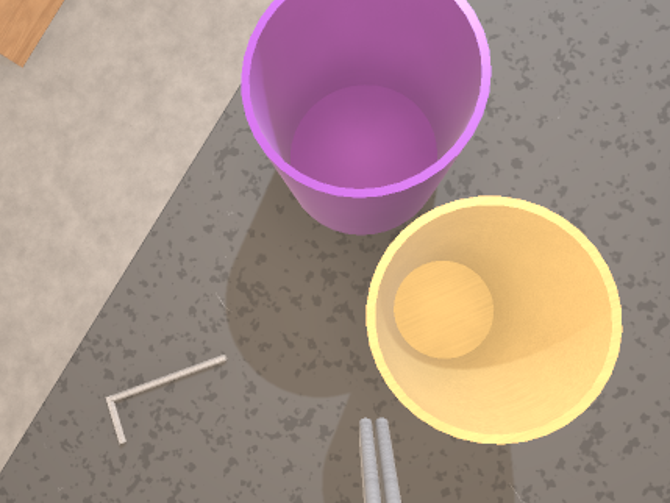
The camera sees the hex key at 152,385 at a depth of 20.3cm.
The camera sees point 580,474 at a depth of 18.7cm.
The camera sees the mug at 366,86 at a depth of 21.4cm.
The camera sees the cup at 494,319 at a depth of 19.4cm.
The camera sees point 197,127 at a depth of 107.5cm.
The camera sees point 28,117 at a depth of 111.5cm.
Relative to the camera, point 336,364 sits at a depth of 20.1cm.
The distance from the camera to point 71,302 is 104.0cm.
